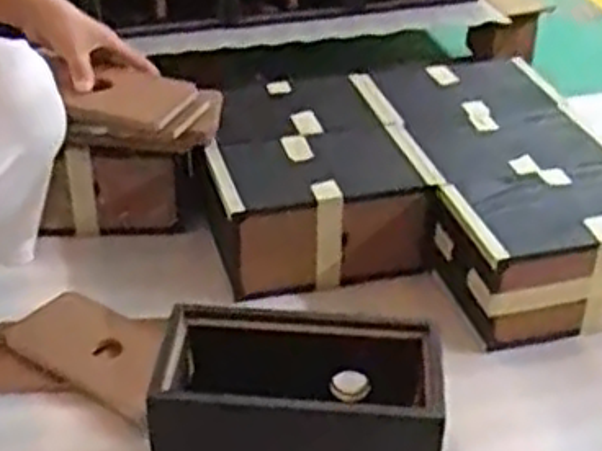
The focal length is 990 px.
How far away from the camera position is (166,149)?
1.033 m

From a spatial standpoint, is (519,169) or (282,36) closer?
(519,169)

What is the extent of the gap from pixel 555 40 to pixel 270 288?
1203mm

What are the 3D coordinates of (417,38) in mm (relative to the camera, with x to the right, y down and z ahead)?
(190, -304, 1609)

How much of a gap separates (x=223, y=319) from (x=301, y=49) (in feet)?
2.804

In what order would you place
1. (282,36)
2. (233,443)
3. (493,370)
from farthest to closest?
(282,36), (493,370), (233,443)

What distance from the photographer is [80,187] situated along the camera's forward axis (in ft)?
3.563

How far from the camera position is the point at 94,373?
928mm

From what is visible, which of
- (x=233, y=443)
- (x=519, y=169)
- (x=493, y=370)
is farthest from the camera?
(x=519, y=169)

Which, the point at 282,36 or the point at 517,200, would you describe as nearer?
the point at 517,200

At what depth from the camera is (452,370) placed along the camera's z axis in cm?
92.6

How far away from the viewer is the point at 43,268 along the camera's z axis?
3.372ft

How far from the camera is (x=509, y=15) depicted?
1.689 meters

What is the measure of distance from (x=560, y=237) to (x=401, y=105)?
34.4 centimetres

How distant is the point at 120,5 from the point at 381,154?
0.631m

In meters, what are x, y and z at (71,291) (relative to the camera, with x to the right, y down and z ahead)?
(-0.232, 0.067, 1.000)

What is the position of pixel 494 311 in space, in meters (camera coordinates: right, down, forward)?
(0.184, 0.081, 0.943)

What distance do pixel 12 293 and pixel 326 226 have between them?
12.87 inches

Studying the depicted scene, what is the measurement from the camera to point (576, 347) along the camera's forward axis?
0.971 m

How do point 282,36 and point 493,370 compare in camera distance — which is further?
point 282,36

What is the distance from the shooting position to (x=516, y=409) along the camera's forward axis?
891 millimetres

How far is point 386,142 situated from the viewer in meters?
1.110

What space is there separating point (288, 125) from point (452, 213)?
0.766 feet
